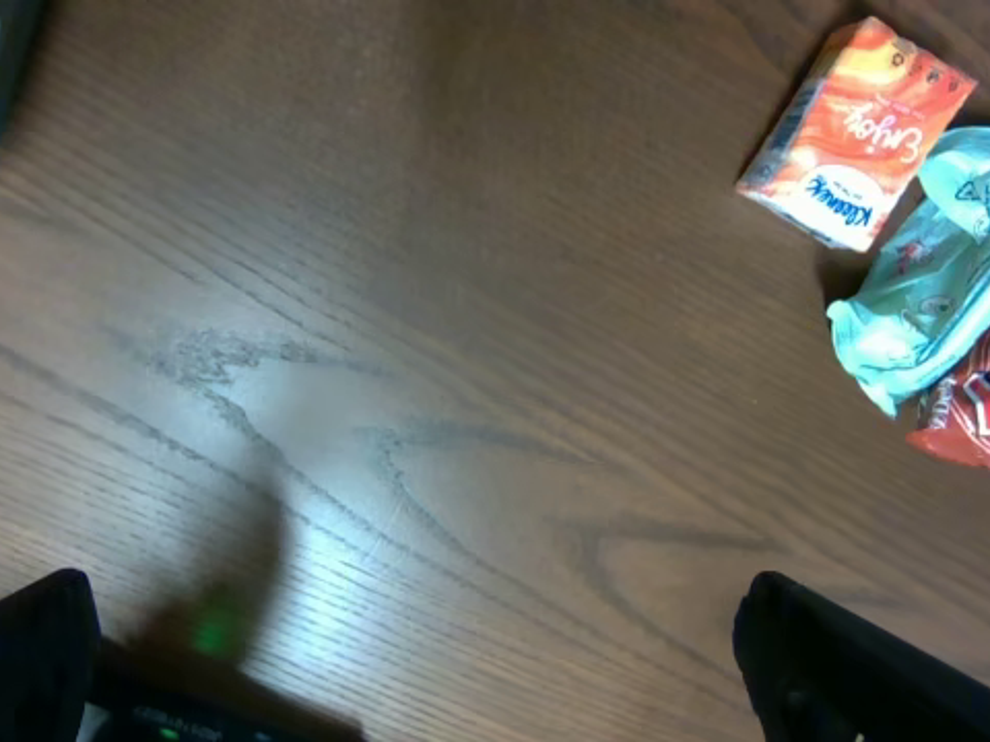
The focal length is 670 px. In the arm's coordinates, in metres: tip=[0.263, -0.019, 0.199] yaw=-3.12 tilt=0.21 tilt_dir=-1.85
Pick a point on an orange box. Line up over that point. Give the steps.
Orange box: pixel (875, 104)
Going straight down, the gripper lands at: (383, 323)
Gap right in the picture ≈ 0.186 m
Gap up in the picture ≈ 0.093 m
Picture right, in the arm's axes = (cos(yaw), sin(yaw)) = (cos(-3.12), sin(-3.12)) = (-1.000, -0.022)
Picture up, in the arm's axes = (-sin(yaw), cos(yaw)) = (0.022, -1.000)
Move = gap right * picture right + gap up * picture up = 0.186 * (-1.000, -0.022) + 0.093 * (0.022, -1.000) = (-0.184, -0.097) m
New position = tip + move = (0.263, -0.019) + (-0.184, -0.097) = (0.079, -0.116) m
Length of the move = sqrt((-0.184)^2 + (-0.097)^2) = 0.208 m
Lined up before the move (within 0.02 m)? 0.208 >= 0.02, so no
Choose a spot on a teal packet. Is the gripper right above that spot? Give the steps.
Teal packet: pixel (980, 235)
Going straight down, the gripper lands at: (383, 323)
Gap right in the picture ≈ 0.235 m
Gap up in the picture ≈ 0.044 m
Picture right, in the arm's axes = (cos(yaw), sin(yaw)) = (cos(-3.12), sin(-3.12)) = (-1.000, -0.022)
Picture up, in the arm's axes = (-sin(yaw), cos(yaw)) = (0.022, -1.000)
Move = gap right * picture right + gap up * picture up = 0.235 * (-1.000, -0.022) + 0.044 * (0.022, -1.000) = (-0.234, -0.049) m
New position = tip + move = (0.263, -0.019) + (-0.234, -0.049) = (0.029, -0.068) m
Length of the move = sqrt((-0.234)^2 + (-0.049)^2) = 0.239 m
Lined up (within 0.02 m)? 0.239 >= 0.02, so no
